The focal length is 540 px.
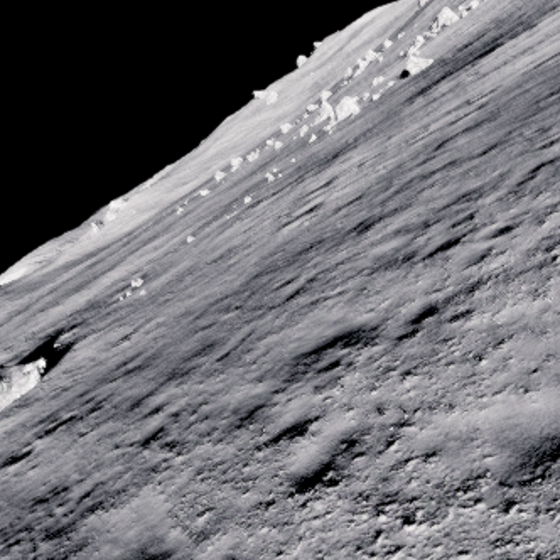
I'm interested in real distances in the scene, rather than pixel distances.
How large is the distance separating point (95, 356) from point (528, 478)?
1619 cm

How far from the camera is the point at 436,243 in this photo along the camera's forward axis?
9.43 meters

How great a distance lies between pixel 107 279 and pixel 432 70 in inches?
1036

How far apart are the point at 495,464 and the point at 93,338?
19.6 metres

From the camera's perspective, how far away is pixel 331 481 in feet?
18.3

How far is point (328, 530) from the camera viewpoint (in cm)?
499

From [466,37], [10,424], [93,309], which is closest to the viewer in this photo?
[10,424]

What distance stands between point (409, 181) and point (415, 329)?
24.6 feet

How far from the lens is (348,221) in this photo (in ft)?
45.8

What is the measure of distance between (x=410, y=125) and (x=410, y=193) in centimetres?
960

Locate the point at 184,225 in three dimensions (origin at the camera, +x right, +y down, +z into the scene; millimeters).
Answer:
(-7602, -4281, 41336)

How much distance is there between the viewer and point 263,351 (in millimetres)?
9485

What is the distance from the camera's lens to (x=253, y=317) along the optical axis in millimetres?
11489

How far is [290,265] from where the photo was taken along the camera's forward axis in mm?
13457

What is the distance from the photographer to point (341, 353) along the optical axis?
25.8ft

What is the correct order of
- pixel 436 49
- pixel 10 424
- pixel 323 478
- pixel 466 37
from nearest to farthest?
pixel 323 478 < pixel 10 424 < pixel 466 37 < pixel 436 49

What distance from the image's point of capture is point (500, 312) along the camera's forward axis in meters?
6.62

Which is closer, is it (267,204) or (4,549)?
(4,549)

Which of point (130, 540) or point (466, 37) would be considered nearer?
point (130, 540)

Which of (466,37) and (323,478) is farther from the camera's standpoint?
(466,37)

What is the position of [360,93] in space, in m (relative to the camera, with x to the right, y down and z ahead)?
(7.18, -17.66, 52.57)

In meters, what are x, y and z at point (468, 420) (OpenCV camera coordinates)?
(1.68, 1.29, 5.34)

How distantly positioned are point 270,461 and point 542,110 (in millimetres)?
10324
